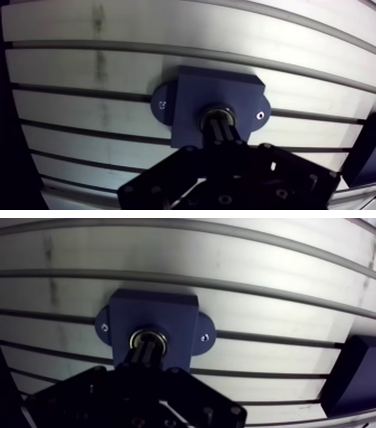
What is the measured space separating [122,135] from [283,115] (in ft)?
0.60

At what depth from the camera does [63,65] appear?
18.8cm

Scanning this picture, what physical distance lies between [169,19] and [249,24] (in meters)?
0.07

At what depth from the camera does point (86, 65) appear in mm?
190

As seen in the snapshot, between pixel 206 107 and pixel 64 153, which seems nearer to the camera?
pixel 206 107

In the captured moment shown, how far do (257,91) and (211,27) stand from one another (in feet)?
0.22

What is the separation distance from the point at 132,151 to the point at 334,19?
263mm

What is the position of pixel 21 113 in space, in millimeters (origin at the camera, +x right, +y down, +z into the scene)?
(-198, 7, 215)

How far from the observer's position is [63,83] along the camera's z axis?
197 millimetres

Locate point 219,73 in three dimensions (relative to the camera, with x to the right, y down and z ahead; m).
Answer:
(0.035, -0.030, 0.185)

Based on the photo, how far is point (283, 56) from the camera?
184 mm

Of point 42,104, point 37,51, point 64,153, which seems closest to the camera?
point 37,51

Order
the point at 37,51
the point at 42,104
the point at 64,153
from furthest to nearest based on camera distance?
the point at 64,153
the point at 42,104
the point at 37,51

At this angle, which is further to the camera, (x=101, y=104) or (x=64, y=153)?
(x=64, y=153)

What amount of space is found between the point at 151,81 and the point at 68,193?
231 mm

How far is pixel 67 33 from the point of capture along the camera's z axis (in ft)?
0.57

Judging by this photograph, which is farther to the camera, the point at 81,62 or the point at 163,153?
the point at 163,153

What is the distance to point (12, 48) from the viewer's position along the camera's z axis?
0.583 feet

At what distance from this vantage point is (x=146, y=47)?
0.19 m

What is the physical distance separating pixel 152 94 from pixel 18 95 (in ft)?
0.55

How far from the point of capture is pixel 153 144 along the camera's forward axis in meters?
0.23

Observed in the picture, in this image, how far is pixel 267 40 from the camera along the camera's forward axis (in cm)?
17.7

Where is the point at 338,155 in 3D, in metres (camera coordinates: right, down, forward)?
(0.236, 0.072, 0.249)
